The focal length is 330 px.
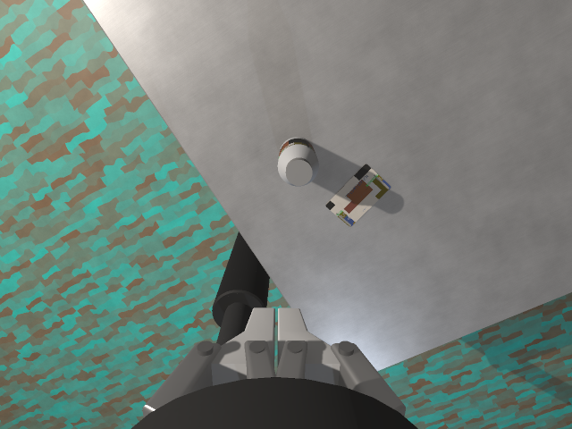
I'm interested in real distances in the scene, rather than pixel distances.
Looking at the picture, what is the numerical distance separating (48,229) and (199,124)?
3.446 feet

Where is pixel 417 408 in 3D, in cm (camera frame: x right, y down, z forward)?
(59.4, 87.5, 149.6)

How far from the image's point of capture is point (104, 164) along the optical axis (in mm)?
1105

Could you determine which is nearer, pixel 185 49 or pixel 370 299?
pixel 185 49

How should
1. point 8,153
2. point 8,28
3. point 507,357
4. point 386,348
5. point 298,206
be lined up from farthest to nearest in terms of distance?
point 507,357
point 8,153
point 8,28
point 386,348
point 298,206

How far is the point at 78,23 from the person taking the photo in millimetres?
958

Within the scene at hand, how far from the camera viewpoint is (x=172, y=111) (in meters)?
0.454

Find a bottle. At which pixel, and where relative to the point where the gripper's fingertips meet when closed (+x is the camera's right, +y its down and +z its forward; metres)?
[298,162], offset (0.017, -0.098, 0.247)

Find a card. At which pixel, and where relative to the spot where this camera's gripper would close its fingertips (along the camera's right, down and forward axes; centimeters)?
(357, 195), offset (11.0, -6.8, 37.3)

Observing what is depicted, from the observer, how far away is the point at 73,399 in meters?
1.493

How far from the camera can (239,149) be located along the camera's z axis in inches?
18.58

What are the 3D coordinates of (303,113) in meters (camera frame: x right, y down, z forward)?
(0.024, -0.138, 0.453)

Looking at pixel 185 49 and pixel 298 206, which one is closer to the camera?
pixel 185 49

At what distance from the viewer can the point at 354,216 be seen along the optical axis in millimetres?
506

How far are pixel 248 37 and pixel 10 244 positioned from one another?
1.291 meters

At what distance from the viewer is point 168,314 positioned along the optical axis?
4.333ft

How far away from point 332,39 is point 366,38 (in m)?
0.044

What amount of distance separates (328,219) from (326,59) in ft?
0.732

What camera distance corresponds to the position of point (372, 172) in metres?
0.482
